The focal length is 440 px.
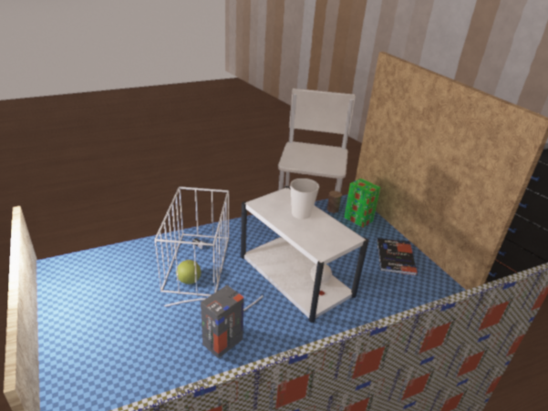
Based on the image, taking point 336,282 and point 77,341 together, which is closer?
point 77,341

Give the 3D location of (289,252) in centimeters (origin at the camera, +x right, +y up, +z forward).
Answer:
(5.4, -16.8, 154.6)

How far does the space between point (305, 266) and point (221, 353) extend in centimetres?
44.8

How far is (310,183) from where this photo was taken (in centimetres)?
135.8

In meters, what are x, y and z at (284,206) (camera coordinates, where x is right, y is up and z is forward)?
(0.035, -0.004, 1.410)

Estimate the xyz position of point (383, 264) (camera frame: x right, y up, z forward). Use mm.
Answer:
(376, -205, 1530)

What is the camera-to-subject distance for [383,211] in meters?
1.787

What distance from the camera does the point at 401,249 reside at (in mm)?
1610

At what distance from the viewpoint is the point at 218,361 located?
1167 mm

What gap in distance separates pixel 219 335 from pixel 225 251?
0.458m

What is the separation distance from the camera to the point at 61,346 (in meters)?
1.170

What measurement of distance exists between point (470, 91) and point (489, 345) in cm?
72.7

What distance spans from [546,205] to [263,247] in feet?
5.372

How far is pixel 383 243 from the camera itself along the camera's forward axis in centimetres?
163.1

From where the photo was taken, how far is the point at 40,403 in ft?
3.381

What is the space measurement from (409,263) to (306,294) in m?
0.411

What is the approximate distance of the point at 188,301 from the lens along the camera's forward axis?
4.386 ft

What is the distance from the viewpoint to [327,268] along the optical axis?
1396 millimetres

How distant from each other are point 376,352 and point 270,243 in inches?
26.02
